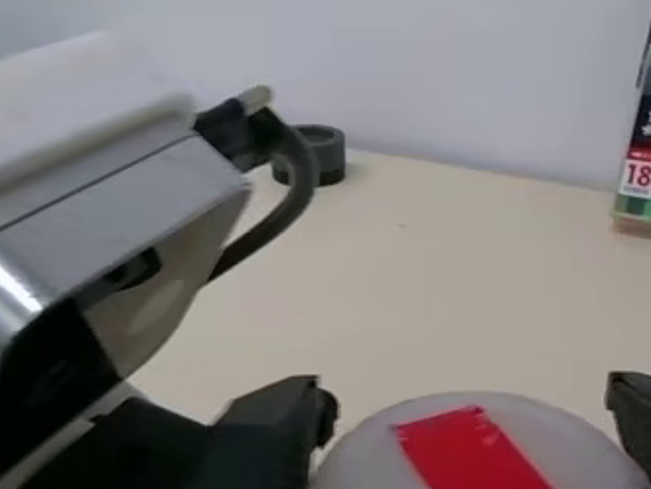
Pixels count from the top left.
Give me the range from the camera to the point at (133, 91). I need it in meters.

0.106 meters

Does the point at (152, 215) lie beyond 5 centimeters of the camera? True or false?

true

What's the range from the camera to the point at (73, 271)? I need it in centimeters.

8.7 centimeters

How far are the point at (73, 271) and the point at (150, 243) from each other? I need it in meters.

0.012 meters

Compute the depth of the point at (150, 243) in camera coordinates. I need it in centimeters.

9.6 centimeters

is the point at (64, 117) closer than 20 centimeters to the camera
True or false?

true

